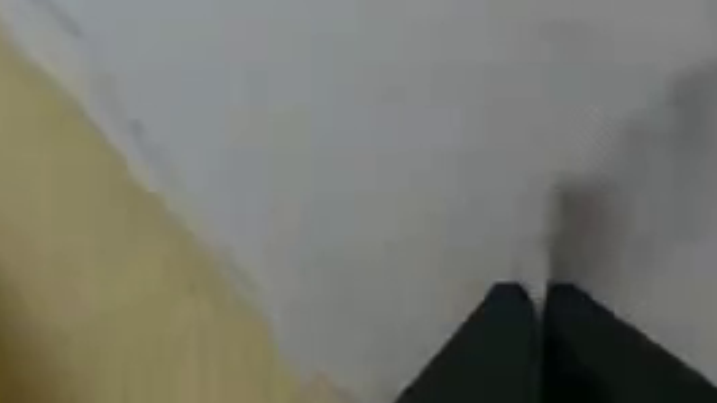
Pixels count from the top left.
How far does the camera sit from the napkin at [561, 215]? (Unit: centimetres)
15.7 centimetres, roughly.

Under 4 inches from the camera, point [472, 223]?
No.

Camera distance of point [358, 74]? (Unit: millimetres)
The depth is 174 millimetres.

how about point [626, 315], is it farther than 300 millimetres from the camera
No.

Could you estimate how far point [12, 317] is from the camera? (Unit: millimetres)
Maybe 210 millimetres.

